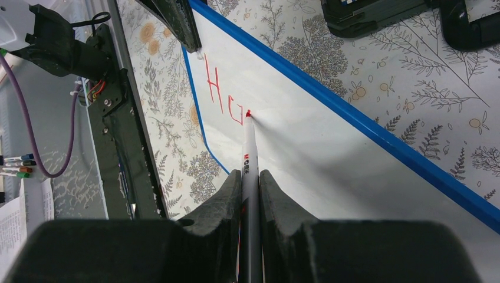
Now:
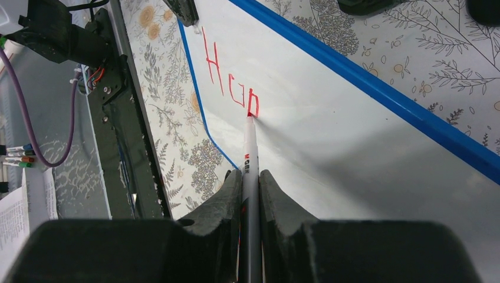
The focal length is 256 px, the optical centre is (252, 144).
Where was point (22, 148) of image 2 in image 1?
[20, 158]
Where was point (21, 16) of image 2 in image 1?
[28, 34]
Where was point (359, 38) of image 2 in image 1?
[348, 58]
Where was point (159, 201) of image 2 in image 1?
[158, 211]
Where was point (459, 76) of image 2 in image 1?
[438, 95]
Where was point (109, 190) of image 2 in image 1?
[109, 200]
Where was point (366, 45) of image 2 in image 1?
[354, 64]
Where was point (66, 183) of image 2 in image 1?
[64, 193]
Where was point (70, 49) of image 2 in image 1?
[73, 63]
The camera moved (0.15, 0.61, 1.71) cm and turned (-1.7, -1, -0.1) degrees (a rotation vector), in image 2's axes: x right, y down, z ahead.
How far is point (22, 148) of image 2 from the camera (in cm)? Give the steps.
In image 1: (20, 158)
Lens distortion: small
Without the rotation = (20, 158) rotated by (1.7, 1, 0.1) degrees = (28, 150)
Parallax in x = 28 - 22 = 6 px, too small to triangulate
Depth by eye ~ 62.3 cm
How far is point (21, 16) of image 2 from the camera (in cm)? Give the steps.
In image 1: (28, 34)
Lens distortion: small
Without the rotation = (28, 34) rotated by (1.7, 1, 0.1) degrees = (33, 26)
Parallax in x = 33 - 21 = 12 px
Pixels from centre = 33 - 252 = -219 px
Depth = (focal length * move right - pixels from centre * move ahead) / parallax = (256 * 0.15 - (-219) * 1.71) / 12 = (38.4 - (-374.49)) / 12 = 412.89 / 12 = 34.4 cm
